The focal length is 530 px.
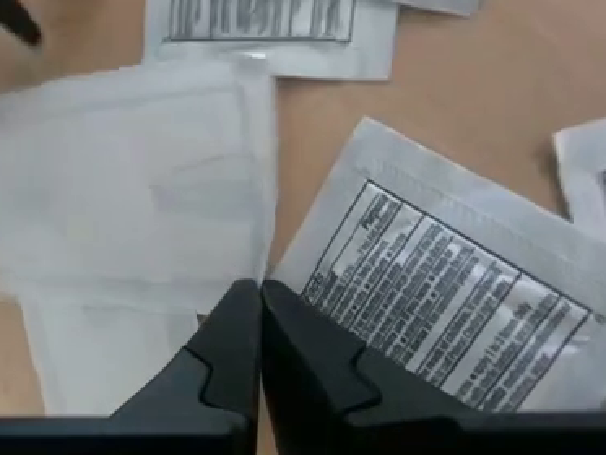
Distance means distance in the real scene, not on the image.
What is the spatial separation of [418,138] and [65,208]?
8.4cm

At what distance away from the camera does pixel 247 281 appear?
0.104 metres

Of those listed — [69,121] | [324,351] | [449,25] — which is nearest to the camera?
[324,351]

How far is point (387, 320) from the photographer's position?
0.332ft

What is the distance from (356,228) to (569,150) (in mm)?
36

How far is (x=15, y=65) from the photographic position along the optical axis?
0.131 meters

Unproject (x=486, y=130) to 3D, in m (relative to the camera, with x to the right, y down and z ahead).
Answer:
(0.031, -0.017, 0.097)

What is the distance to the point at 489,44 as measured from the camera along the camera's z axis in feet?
0.314

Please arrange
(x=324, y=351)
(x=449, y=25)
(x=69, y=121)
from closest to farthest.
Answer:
(x=324, y=351), (x=449, y=25), (x=69, y=121)

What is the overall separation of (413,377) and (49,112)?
0.105 m

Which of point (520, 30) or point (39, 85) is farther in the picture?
point (39, 85)

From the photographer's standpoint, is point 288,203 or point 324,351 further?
point 288,203

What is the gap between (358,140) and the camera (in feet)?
0.337

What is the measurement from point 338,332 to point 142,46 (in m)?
0.079

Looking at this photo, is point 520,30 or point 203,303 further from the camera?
point 203,303

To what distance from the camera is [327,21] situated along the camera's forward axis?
10.3cm

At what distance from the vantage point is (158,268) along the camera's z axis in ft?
0.387

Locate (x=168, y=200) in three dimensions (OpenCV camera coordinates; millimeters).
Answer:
(-30, -6, 116)

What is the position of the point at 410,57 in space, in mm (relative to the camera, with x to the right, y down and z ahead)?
(19, -31, 100)

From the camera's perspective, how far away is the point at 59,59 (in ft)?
0.415

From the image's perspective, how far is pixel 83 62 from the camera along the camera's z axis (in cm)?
12.4

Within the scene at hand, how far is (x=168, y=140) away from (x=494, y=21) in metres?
0.067

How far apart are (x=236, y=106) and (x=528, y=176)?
55mm
